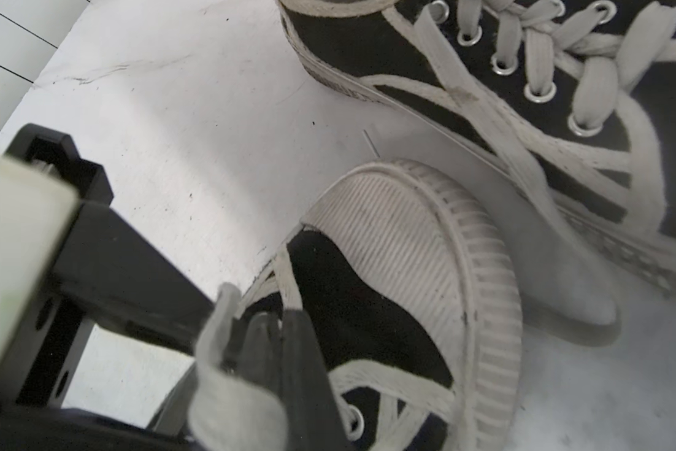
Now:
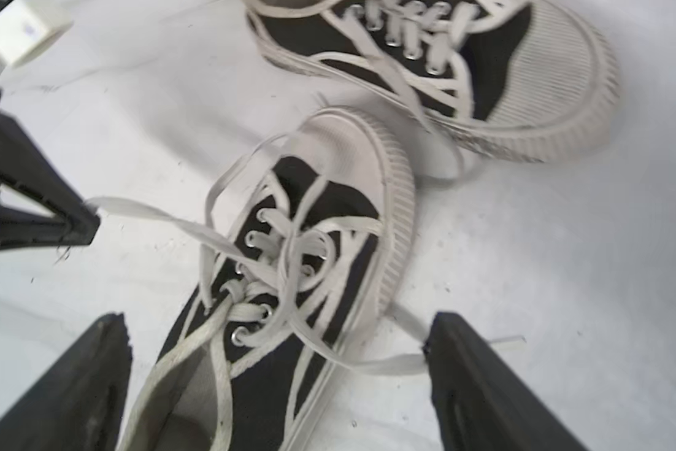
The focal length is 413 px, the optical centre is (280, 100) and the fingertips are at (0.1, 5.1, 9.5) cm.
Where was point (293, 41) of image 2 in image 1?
[336, 52]
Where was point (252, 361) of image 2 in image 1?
out of view
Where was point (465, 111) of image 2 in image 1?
[646, 217]
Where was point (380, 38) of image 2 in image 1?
[477, 60]
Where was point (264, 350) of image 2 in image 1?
out of view
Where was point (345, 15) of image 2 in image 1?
[420, 16]
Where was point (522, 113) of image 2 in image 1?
out of view
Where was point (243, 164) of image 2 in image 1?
[261, 217]
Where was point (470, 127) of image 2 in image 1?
[654, 250]
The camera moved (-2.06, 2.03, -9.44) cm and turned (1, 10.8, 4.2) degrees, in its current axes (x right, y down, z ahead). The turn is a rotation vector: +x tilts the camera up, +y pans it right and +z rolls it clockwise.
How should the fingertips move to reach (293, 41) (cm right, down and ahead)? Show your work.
In image 1: (336, 52)
Lens distortion: small
Without the rotation = (336, 52) rotated by (-1, -10.8, -4.2) degrees = (254, 59)
Parallax in x = 254 - 293 = -39 px
Pixels from centre = 254 - 280 = -26 px
Depth = (focal length * move right - pixels from centre * move ahead) / parallax = (413 * (-2.06) - (-26) * (-9.44)) / (-39) = (-850.78 - 245.44) / (-39) = -1096.22 / (-39) = 28.1 cm
Right of the camera ≈ 0.9 cm
Down from the camera ≈ -3.7 cm
From the fingertips = (right, down, depth) - fingertips = (0.9, -3.7, 28.1) - (0.1, 5.1, 9.5) = (0.8, -8.8, 18.6) cm
Between the fingers? no
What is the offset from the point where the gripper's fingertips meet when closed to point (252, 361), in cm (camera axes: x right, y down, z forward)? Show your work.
In image 1: out of view, so can't triangulate
Estimated depth ≈ 20.8 cm
Right of the camera ≈ -1.4 cm
Down from the camera ≈ 12.3 cm
From the fingertips = (right, down, depth) - fingertips = (-1.4, 12.3, 20.8) - (0.1, 5.1, 9.5) = (-1.5, 7.2, 11.3) cm
Between the fingers? no
